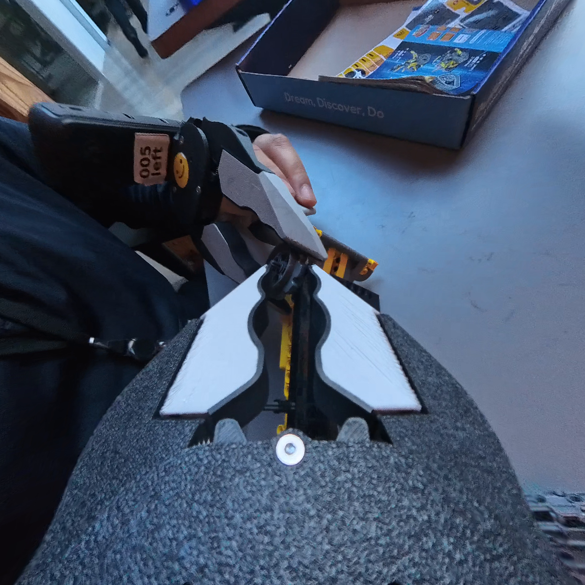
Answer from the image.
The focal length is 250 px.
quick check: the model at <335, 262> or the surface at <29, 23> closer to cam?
the model at <335, 262>
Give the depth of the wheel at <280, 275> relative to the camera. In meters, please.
about 0.147 m
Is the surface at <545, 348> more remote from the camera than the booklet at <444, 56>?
no
